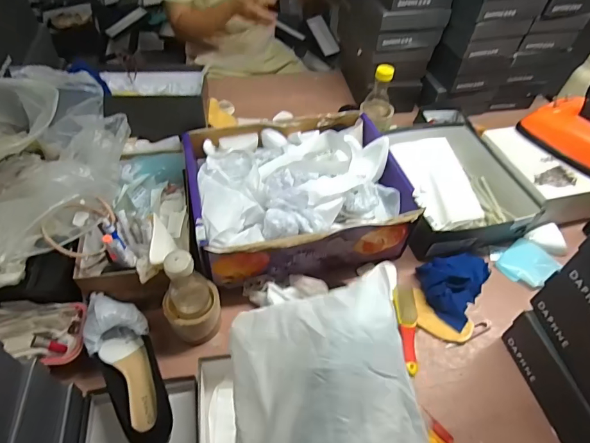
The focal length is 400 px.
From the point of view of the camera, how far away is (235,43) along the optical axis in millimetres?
1291

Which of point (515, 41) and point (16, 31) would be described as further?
point (515, 41)

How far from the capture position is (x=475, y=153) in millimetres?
955

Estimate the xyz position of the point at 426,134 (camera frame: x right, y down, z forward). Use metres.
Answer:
(0.329, -0.217, 0.999)

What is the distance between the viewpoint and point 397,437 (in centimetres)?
34.0

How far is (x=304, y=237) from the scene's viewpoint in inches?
25.94

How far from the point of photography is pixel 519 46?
99.0 cm

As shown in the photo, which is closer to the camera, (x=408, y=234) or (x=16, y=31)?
(x=408, y=234)

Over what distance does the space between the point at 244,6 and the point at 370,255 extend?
0.757m

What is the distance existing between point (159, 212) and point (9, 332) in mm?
316

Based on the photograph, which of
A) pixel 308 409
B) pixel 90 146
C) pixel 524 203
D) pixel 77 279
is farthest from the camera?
pixel 524 203

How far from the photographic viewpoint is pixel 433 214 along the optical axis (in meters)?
0.868

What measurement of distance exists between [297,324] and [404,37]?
847 millimetres

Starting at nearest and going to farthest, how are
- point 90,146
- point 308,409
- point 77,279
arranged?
point 308,409 → point 77,279 → point 90,146

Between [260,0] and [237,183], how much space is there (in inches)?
23.74

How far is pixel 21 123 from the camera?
0.718 m

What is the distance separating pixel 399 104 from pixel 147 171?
2.353 feet

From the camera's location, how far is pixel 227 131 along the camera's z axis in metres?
0.841

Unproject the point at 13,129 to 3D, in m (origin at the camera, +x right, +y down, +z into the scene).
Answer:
(-0.515, -0.168, 0.708)

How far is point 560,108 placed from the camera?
2.886 ft

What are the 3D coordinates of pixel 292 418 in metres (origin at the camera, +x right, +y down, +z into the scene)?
(-0.003, 0.178, 0.357)

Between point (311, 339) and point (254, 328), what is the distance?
6.7 cm

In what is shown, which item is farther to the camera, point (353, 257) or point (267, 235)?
point (353, 257)
